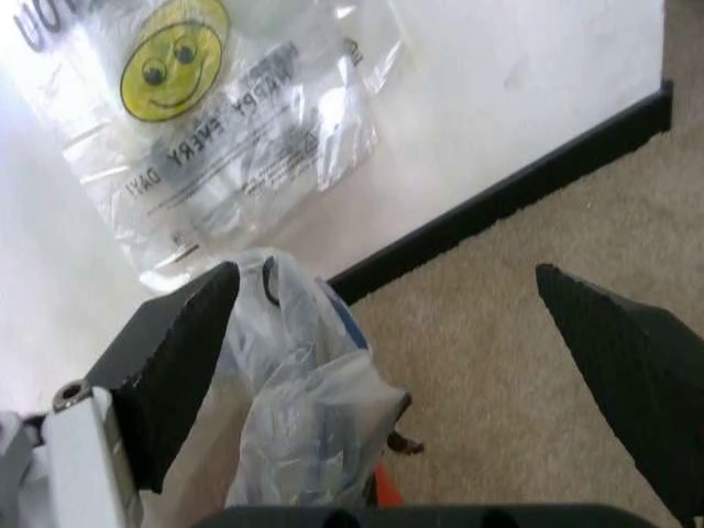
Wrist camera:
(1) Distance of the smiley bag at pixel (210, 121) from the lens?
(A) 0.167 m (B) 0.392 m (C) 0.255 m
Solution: (B) 0.392 m
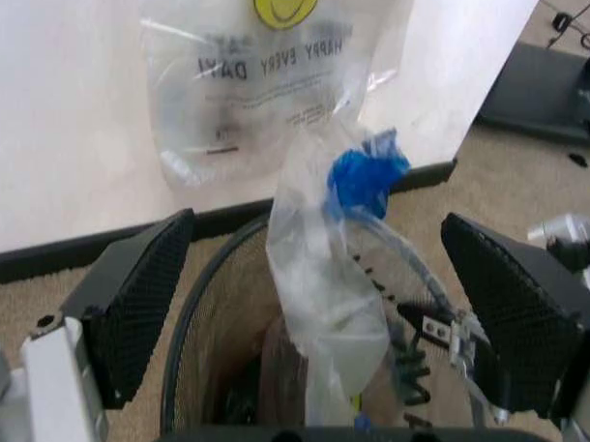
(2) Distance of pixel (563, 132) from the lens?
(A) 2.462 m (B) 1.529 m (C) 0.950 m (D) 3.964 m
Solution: (C) 0.950 m
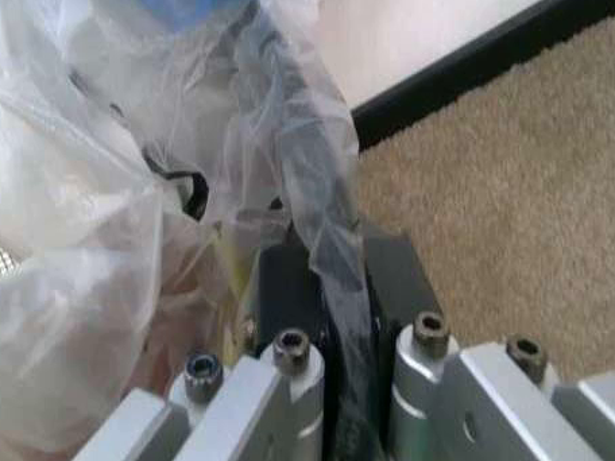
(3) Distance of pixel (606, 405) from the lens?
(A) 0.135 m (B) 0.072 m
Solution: (B) 0.072 m
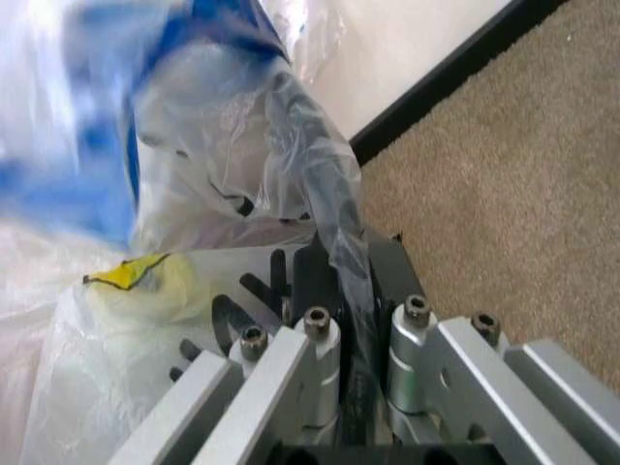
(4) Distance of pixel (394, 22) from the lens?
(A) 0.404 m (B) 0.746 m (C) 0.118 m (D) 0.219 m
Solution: (A) 0.404 m
